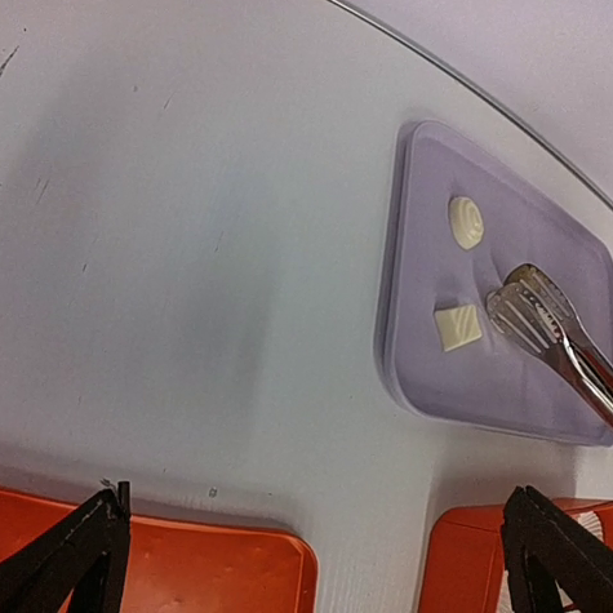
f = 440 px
From the middle of the image, which direction, left or right, should a sideways sweep go so that it meets the orange lid near x=187, y=567 on its way to the border?
Answer:
left
Someone sharing the camera's viewpoint is told to glance toward the orange lid near x=187, y=567. With 12 o'clock straight ahead, should they glance nearer 3 o'clock or 9 o'clock?
Answer:
9 o'clock
Once the photo is flipped left to right, which side of the frame holds the lilac tray near x=485, y=383, left or right?
Answer:
left
Would you be wrong to say the lilac tray near x=485, y=383 is in neither the centre nor the left of the picture?
Answer:
no
